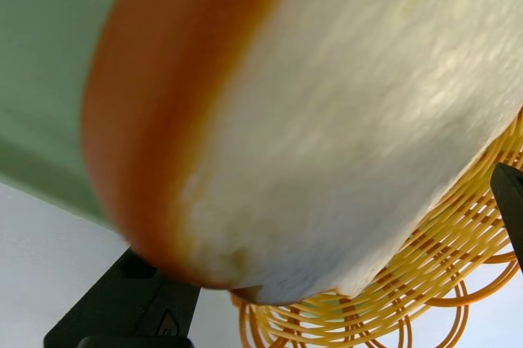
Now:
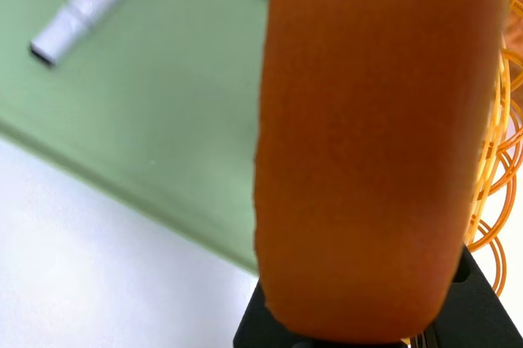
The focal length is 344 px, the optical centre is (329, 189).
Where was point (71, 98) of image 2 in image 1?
out of view
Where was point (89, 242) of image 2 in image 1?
[36, 264]
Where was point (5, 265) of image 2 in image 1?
out of view
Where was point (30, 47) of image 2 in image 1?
out of view
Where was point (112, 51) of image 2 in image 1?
out of view
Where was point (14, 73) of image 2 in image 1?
out of view
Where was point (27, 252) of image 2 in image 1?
out of view
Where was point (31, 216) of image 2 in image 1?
out of view
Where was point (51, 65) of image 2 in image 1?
out of view
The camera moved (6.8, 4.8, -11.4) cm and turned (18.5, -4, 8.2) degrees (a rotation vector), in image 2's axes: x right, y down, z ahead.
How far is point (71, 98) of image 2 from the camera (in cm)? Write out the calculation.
Same point in image 1: out of view, so can't triangulate
Depth ≈ 22.5 cm
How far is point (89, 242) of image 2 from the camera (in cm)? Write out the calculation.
Same point in image 1: (36, 264)
Lens distortion: small
With the camera's turn undone = (36, 264) rotated by (-18.5, 4, -8.2) degrees = (58, 431)
Parallax in y = 431 - 242 = 189 px
Pixels from centre = 431 - 189 = 242 px
Depth = (focal length · move down - pixels from centre · move ahead) / parallax = (344 · 4.8 - 242 · (-11.4)) / 189 = (1651.2 - (-2758.8)) / 189 = 4410 / 189 = 23.3 cm
